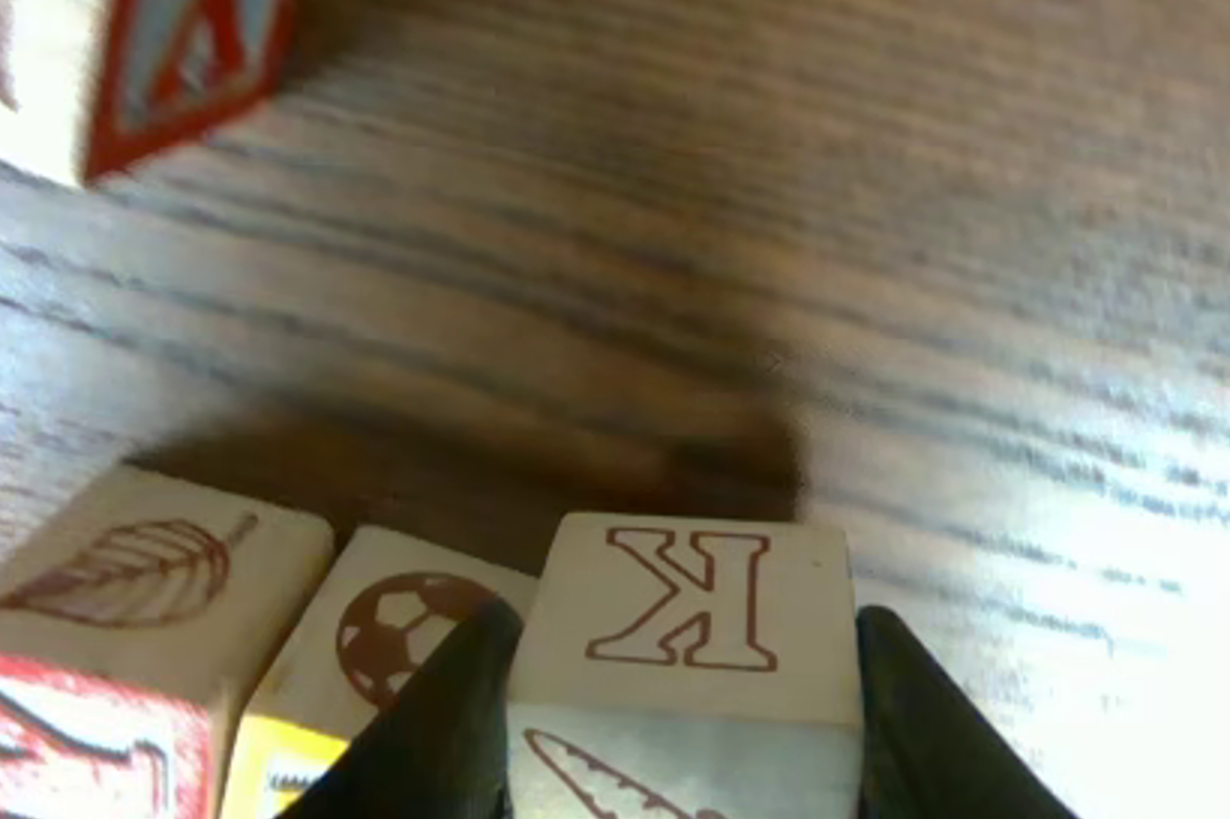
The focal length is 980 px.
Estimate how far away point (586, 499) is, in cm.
11.7
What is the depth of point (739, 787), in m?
0.08
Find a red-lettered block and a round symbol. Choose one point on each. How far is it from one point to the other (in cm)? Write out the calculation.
Red-lettered block: at (97, 658), depth ~ 9.7 cm
Round symbol: at (409, 607), depth ~ 11.0 cm
Gap in the image plane ~ 2.8 cm
Depth gap = 11.0 - 9.7 = 1.3 cm
Straight-line distance = sqrt(gap in the image plane**2 + depth gap**2) = sqrt(2.8**2 + 1.3**2) = 3.1 cm
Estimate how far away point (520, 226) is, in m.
0.10
